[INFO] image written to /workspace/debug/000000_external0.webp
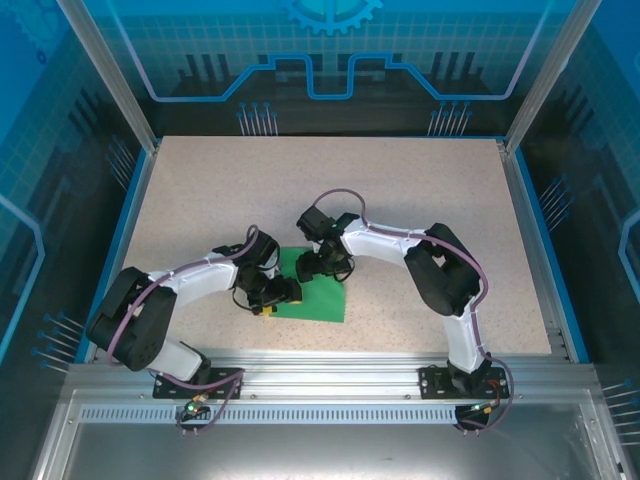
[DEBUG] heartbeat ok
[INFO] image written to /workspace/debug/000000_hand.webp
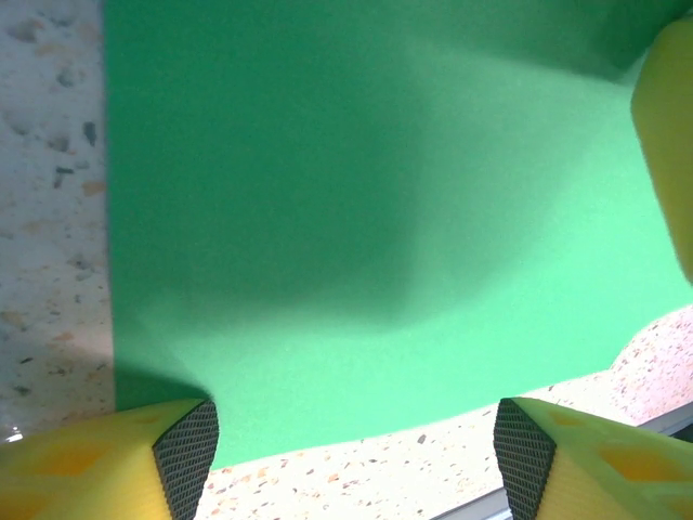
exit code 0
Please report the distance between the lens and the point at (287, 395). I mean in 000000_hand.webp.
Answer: Judging by eye, the point at (287, 395) is 0.101m from the camera.
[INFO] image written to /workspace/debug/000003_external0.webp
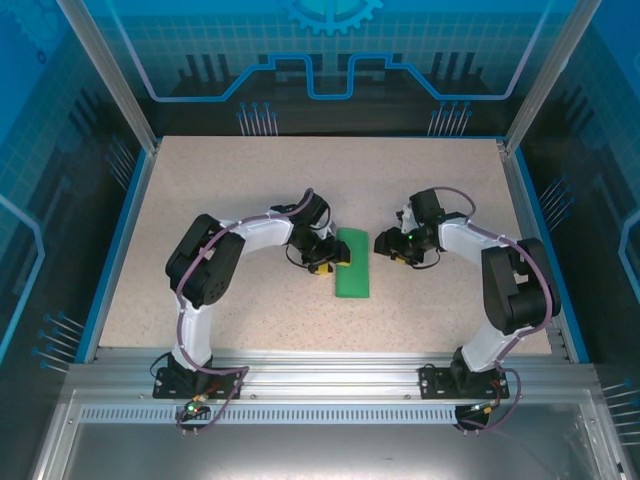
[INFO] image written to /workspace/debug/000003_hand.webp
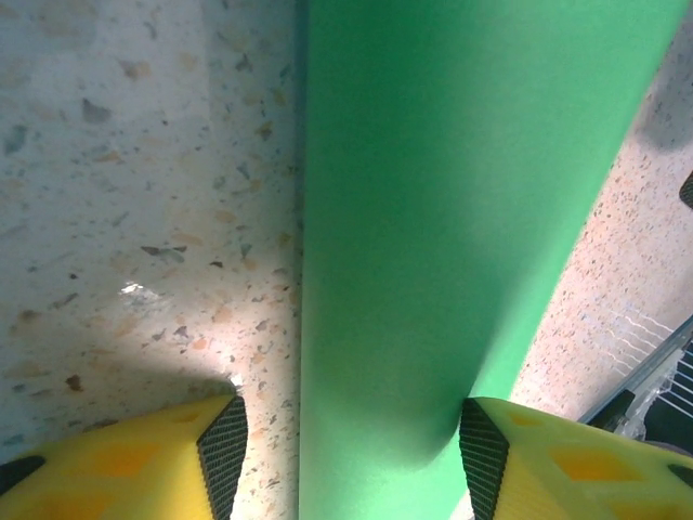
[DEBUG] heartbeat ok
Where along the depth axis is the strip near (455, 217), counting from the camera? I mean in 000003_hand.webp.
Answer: The strip near (455, 217) appears at a camera distance of 0.066m.
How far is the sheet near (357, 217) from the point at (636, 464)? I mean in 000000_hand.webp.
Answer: Taking depth into account, the sheet near (357, 217) and the point at (636, 464) are 0.062m apart.
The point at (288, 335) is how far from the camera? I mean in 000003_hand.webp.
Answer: Looking through the camera, the point at (288, 335) is about 0.092m away.
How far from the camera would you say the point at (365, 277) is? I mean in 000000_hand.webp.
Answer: Along the camera's viewing axis, the point at (365, 277) is 0.092m out.
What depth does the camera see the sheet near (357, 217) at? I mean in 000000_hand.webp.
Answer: The sheet near (357, 217) is at a depth of 0.083m.
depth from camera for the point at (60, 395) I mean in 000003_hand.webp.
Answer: From where the picture was taken, the point at (60, 395) is about 0.067m away.
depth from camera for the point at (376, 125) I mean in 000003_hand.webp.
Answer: The camera's distance to the point at (376, 125) comes out to 0.059m.
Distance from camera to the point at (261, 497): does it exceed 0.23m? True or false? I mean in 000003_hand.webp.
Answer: false
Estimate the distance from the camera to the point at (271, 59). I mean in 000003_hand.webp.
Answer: Along the camera's viewing axis, the point at (271, 59) is 0.062m out.
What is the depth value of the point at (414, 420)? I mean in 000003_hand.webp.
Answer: The estimated depth of the point at (414, 420) from the camera is 0.093m.
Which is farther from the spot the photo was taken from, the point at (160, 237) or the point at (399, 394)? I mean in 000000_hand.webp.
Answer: Of the point at (160, 237) and the point at (399, 394), the more distant from the viewpoint is the point at (399, 394).
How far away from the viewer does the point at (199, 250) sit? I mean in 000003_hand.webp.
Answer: The z-distance from the camera to the point at (199, 250) is 0.070m.
